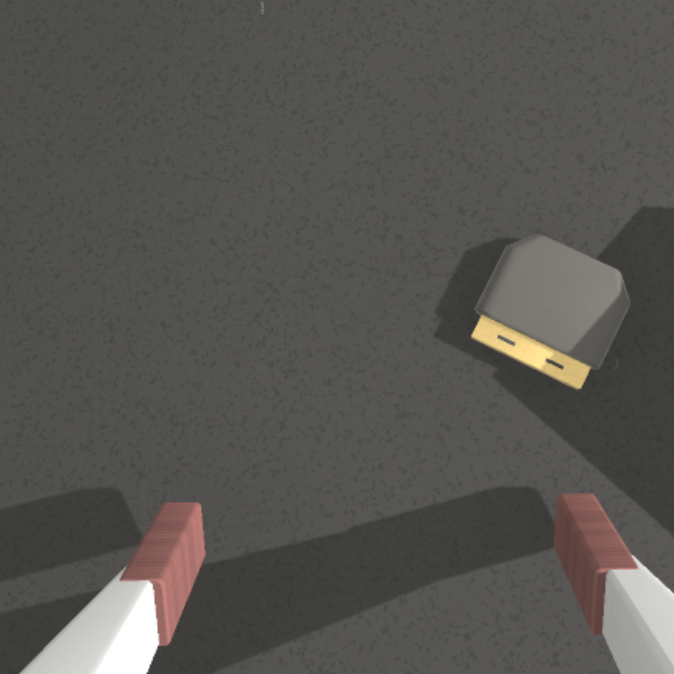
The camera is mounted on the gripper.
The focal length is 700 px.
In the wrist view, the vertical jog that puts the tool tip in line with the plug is 0.049 metres up.
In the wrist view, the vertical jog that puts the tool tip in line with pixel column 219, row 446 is 0.011 metres up.
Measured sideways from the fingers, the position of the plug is 0.042 metres to the right.
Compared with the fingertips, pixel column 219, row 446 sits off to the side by 0.042 metres to the left.
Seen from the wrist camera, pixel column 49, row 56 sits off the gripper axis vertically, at 0.112 metres up.
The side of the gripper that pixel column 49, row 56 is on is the left.
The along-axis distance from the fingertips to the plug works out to 0.016 metres.
